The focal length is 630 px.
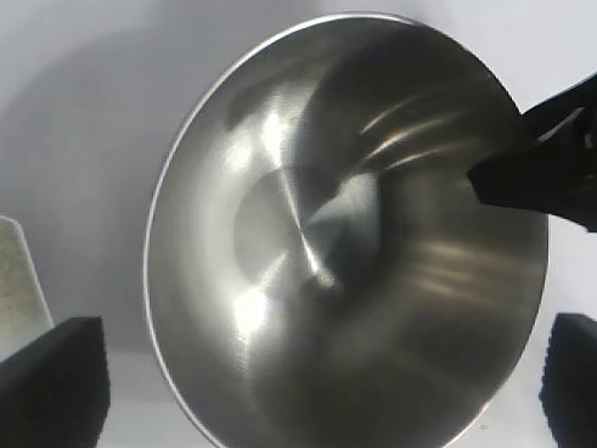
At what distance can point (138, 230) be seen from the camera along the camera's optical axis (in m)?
0.346

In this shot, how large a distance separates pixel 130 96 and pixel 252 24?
0.081 metres

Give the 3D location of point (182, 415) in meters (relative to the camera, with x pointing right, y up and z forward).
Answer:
(-0.067, -0.111, 0.371)

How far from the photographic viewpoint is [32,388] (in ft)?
0.319

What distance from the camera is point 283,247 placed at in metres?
0.363

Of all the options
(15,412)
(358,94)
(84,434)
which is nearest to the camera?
(15,412)

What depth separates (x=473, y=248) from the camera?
1.103 ft

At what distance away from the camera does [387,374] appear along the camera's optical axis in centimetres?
33.6

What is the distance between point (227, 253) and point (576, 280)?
0.265m

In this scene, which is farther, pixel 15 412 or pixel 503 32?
pixel 503 32

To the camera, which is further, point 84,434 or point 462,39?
point 462,39

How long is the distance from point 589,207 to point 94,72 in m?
0.250

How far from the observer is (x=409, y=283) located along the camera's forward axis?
0.356 metres

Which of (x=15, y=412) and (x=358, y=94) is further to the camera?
(x=358, y=94)

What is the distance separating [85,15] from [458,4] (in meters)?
0.230

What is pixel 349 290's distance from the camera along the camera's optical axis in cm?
36.8

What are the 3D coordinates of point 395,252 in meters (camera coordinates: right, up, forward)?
(0.057, -0.017, 0.363)

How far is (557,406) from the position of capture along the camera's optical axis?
0.116m

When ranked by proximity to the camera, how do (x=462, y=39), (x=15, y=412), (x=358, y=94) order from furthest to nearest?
(x=462, y=39), (x=358, y=94), (x=15, y=412)

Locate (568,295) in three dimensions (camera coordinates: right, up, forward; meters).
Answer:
(0.197, -0.052, 0.449)

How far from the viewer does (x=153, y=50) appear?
34.0 cm

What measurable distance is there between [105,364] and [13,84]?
23.3cm

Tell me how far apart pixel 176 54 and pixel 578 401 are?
0.958 ft
